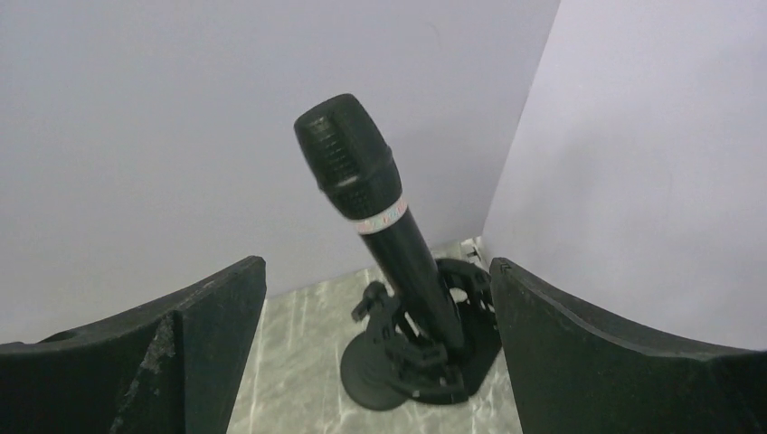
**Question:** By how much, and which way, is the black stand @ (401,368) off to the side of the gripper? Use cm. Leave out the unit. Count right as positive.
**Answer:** +1.3

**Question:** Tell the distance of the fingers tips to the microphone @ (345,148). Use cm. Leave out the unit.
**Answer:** 7.4

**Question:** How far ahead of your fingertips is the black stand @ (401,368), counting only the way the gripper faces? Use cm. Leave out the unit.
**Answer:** 0.7

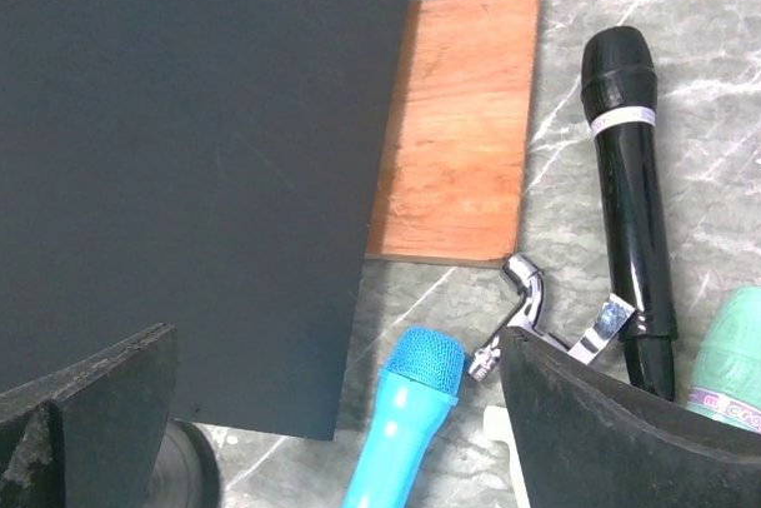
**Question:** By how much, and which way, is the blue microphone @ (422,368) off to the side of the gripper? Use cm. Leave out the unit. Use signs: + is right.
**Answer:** +4.3

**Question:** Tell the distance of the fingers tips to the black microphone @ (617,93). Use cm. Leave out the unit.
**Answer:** 28.1

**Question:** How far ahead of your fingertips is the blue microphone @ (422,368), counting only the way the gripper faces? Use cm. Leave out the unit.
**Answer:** 7.4

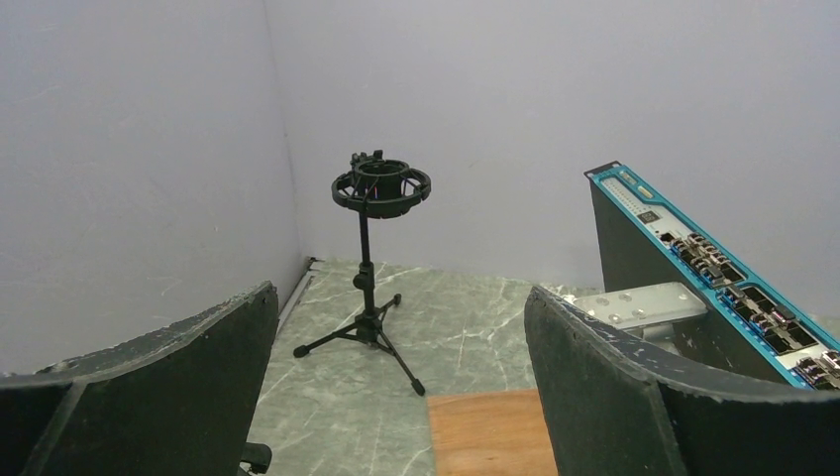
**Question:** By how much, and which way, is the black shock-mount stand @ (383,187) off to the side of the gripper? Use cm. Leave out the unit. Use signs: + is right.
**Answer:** -2.8

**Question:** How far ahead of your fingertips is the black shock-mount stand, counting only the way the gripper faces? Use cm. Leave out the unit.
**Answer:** 20.3

